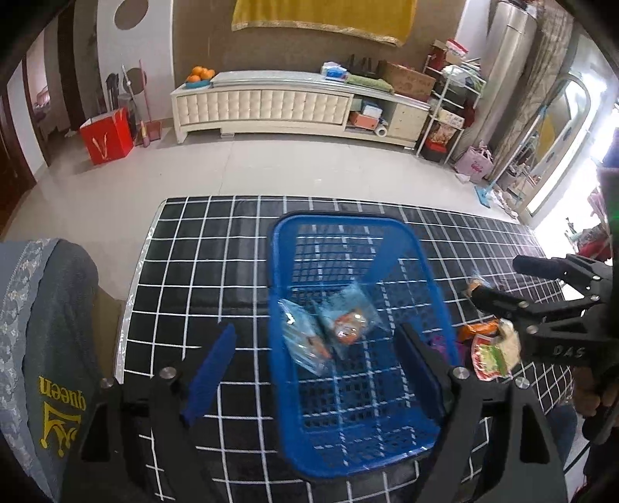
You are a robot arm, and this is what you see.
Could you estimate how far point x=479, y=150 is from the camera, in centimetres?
About 140.8 centimetres.
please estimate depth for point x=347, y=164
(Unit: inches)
The depth is 53.0 inches.
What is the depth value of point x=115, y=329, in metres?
That's 0.495 metres.
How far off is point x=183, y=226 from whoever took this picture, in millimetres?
387 millimetres or so.
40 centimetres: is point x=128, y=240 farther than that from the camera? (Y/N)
Y
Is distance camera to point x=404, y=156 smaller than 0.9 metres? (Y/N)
N
